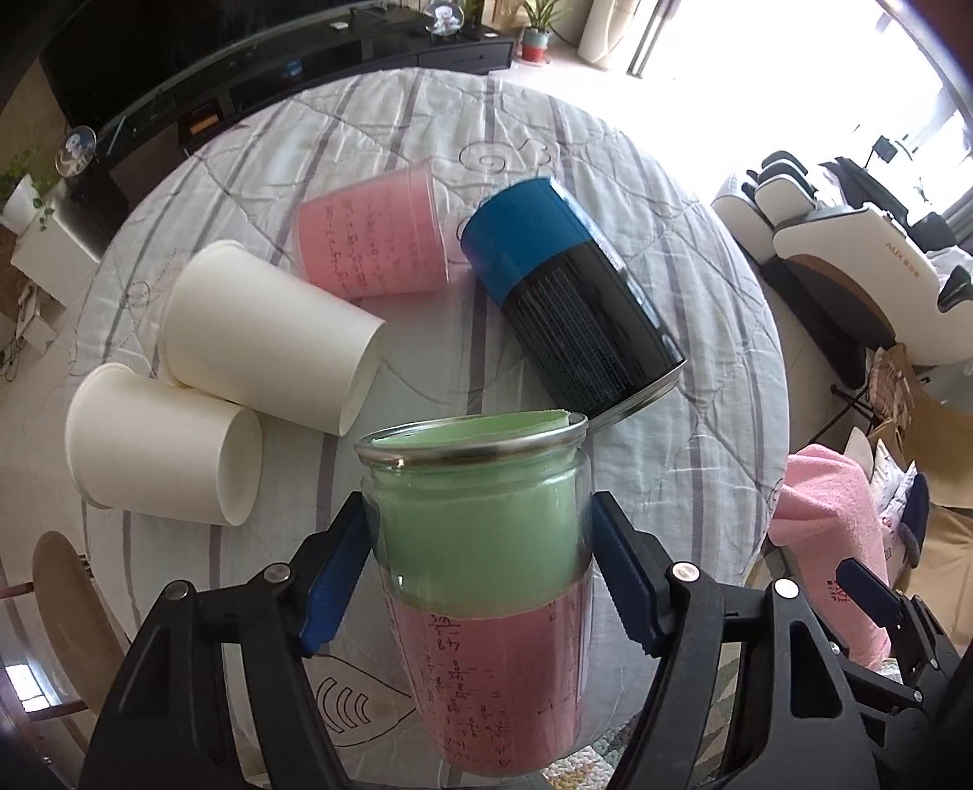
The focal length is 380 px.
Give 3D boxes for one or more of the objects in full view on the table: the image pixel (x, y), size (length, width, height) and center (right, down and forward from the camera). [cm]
- white paper cup: [237, 327], [8.5, 5.6, 6.6], [-8.7, -1.7, 13.7] cm
- blue and black can: [591, 333], [10.8, 4.9, 5.7], [3.3, -3.8, 16.5] cm

